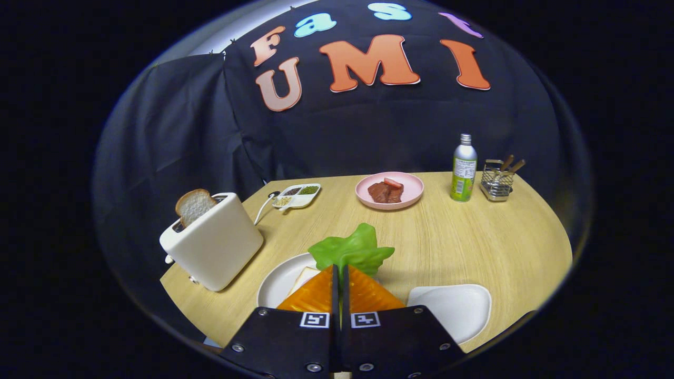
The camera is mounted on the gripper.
farther from camera: pixel 471,201 or the white plate seen at 279,276?
=> pixel 471,201
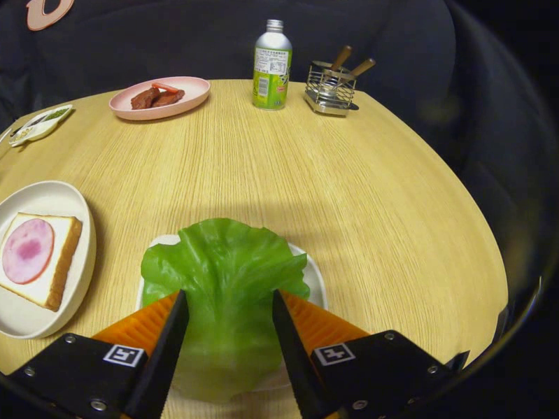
farther from camera: pixel 335,243 or the leafy greens seen at 225,277?
=> pixel 335,243
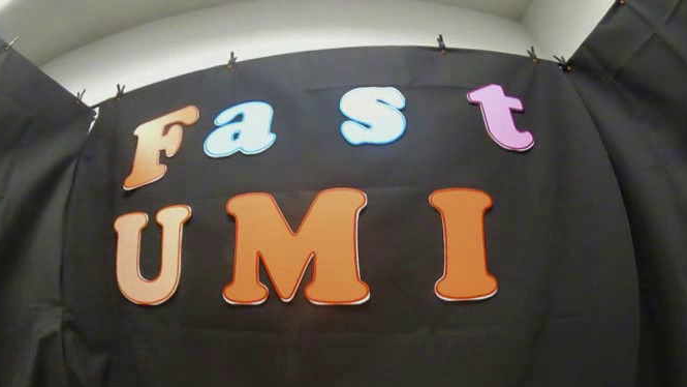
farther from camera: pixel 84,152 or pixel 538,294?
=> pixel 84,152
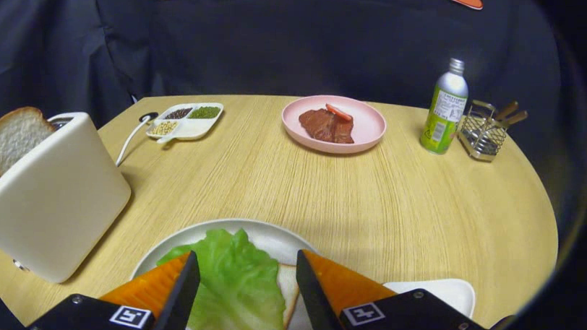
farther from camera: the white plate seen at 277,240 or the green bottle seen at 444,106?
=> green bottle
